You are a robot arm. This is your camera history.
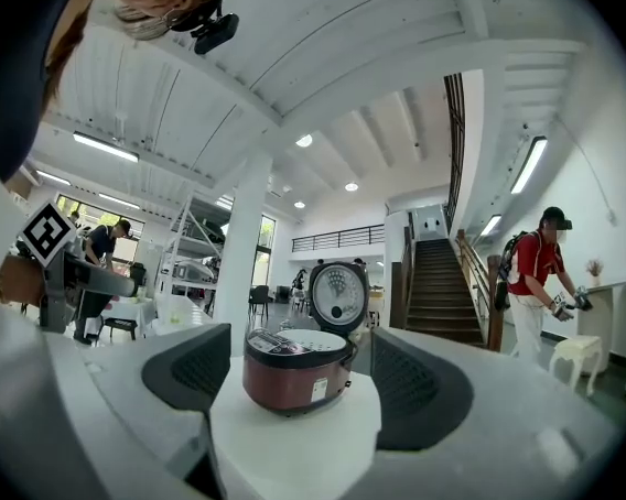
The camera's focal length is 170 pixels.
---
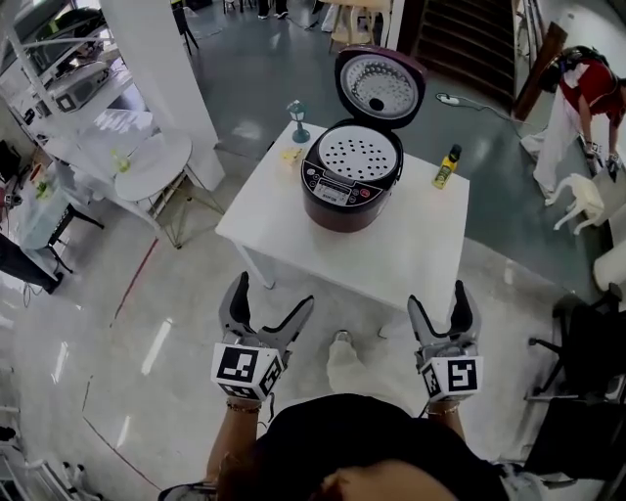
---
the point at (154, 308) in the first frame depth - 1.67 m.
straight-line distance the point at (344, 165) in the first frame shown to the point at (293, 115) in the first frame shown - 4.80 m.
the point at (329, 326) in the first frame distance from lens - 0.63 m.
